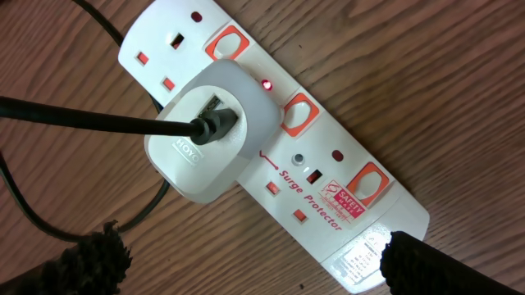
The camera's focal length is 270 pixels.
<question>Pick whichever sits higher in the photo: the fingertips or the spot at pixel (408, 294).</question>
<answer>The fingertips.</answer>
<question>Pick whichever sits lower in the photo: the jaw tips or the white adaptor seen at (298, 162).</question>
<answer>The jaw tips.</answer>
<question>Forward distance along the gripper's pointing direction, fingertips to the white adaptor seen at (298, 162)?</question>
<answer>5.8 cm forward.</answer>
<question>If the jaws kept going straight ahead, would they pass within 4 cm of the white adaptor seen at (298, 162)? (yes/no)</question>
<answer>Yes.</answer>
